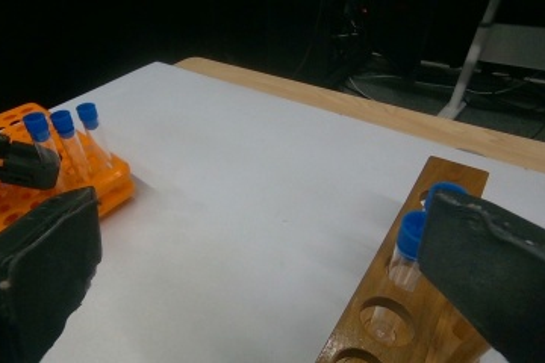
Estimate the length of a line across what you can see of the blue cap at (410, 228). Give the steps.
Actual size ≈ 2.0 cm
Edge pixels: (404, 256), (415, 211)
Apparent size = √((415 - 404)² + (256 - 211)²) = 46 px
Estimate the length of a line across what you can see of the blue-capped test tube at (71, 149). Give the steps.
Actual size ≈ 6.8 cm
Edge pixels: (58, 110), (83, 180)
Apparent size = √((83 - 58)² + (180 - 110)²) = 74 px
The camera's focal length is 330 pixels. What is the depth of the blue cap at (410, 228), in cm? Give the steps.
Depth = focal length × actual size / apparent size = 330 × 2.0 / 46 = 14.3 cm
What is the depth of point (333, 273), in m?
0.26
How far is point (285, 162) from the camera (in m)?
0.38
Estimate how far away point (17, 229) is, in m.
0.07
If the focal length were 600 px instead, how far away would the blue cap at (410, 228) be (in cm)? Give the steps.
Depth = focal length × actual size / apparent size = 600 × 2.0 / 46 = 26.1 cm
